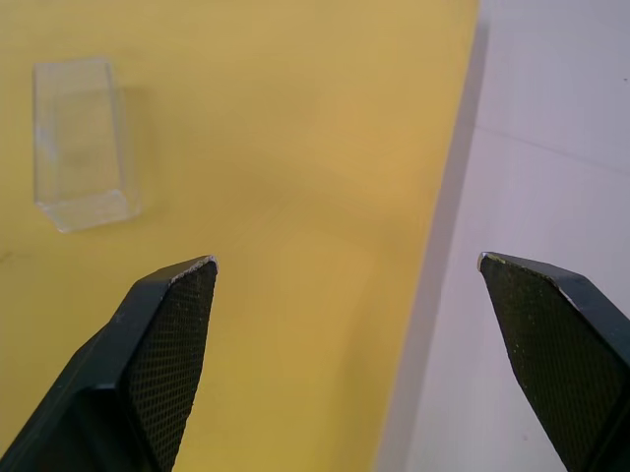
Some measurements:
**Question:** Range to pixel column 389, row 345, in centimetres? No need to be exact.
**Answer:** Pixel column 389, row 345 sits about 15cm away.

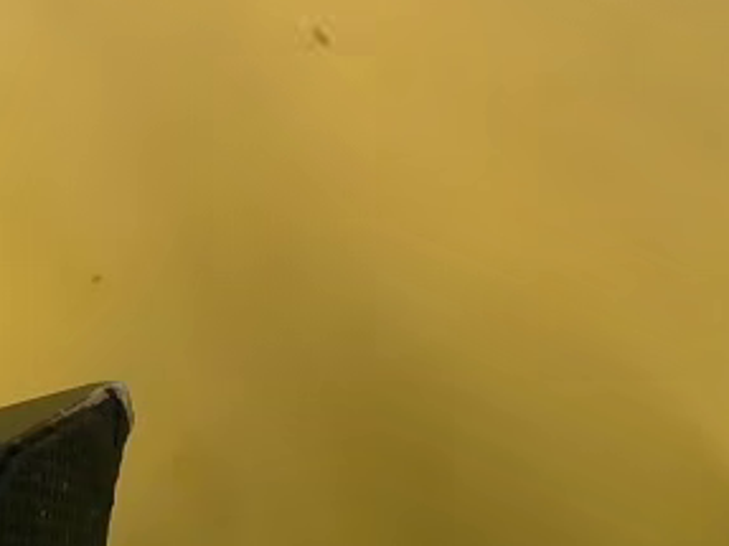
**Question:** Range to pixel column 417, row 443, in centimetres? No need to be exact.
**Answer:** Pixel column 417, row 443 sits about 13cm away.

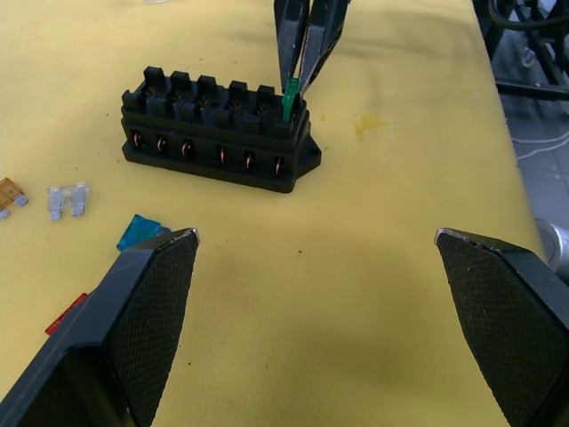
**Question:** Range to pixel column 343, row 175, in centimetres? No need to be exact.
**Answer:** Pixel column 343, row 175 sits about 18cm away.

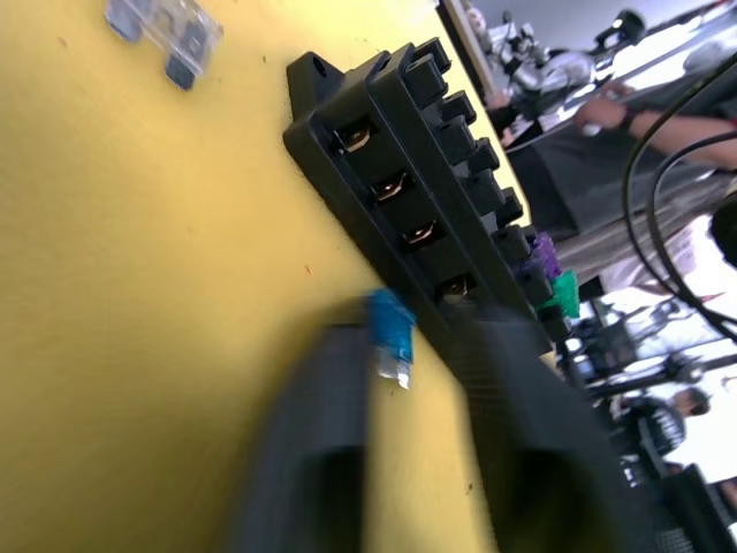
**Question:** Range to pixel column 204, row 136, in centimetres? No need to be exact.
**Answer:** Pixel column 204, row 136 sits about 9cm away.

